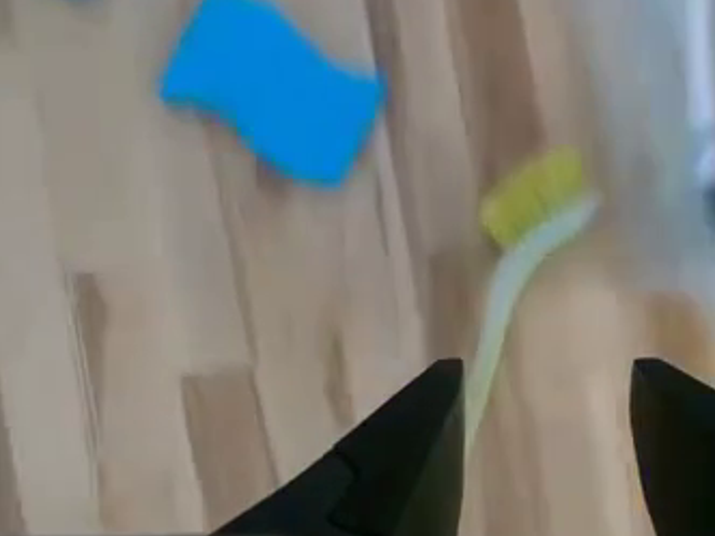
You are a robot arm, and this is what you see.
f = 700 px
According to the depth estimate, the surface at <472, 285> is 38.6 cm from the camera.
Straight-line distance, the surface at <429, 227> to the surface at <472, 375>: 8.6 cm.
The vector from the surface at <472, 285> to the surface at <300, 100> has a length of 13.6 cm.
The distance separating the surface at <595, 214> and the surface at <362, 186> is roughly 13.2 cm.
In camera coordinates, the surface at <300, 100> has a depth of 38.2 cm.
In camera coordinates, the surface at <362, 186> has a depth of 39.1 cm.
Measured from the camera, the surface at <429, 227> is 38.8 cm away.
